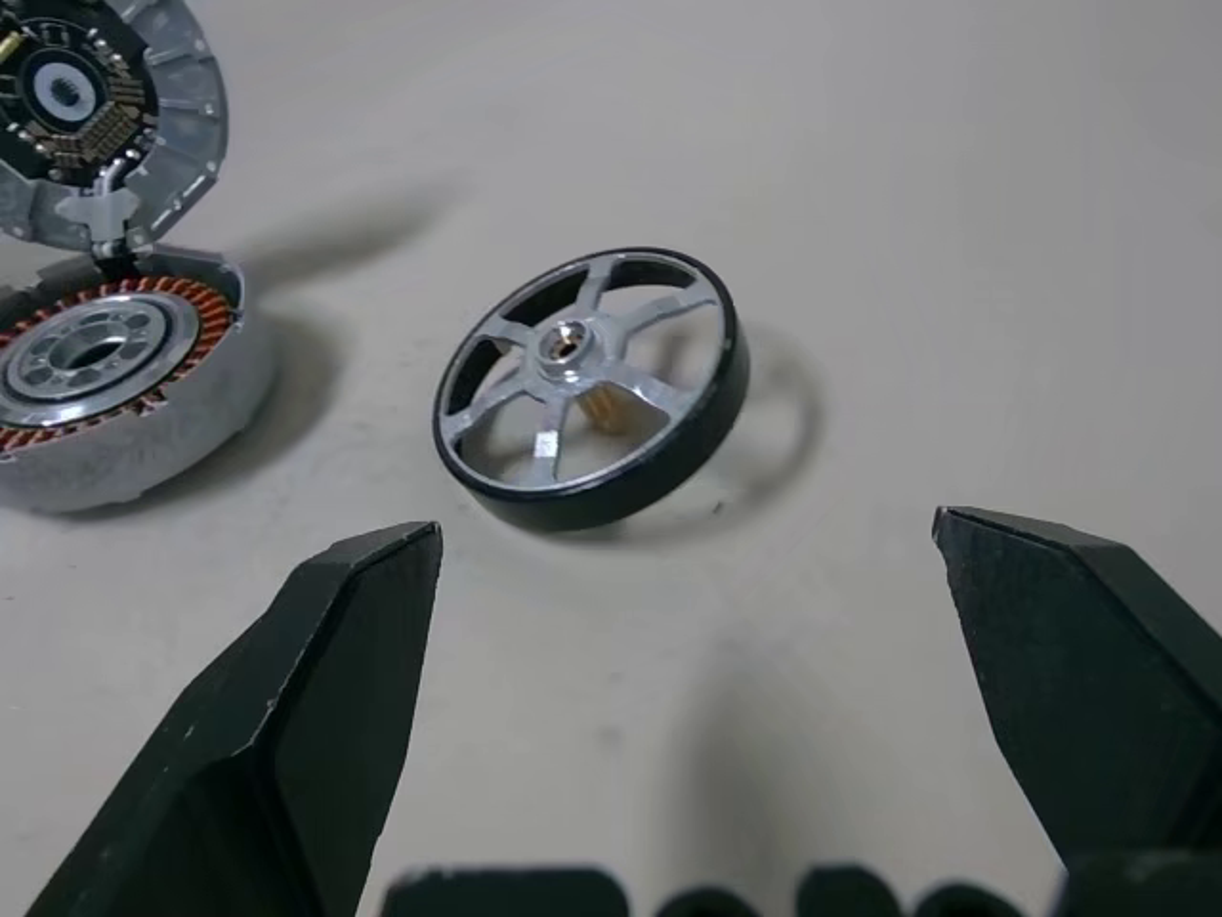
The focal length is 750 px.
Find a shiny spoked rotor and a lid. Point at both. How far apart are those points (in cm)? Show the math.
Shiny spoked rotor: at (569, 342), depth ≈ 18.9 cm
Lid: at (111, 90), depth ≈ 21.5 cm
Offset in the image plane ≈ 15.7 cm
Depth offset = 21.5 − 18.9 = 2.6 cm
Distance = √(offset in the image plane² + depth offset²) = √(15.7² + 2.6²) = 15.9 cm
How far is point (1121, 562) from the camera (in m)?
0.075
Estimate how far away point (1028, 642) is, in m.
0.081
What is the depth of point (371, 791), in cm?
7.4
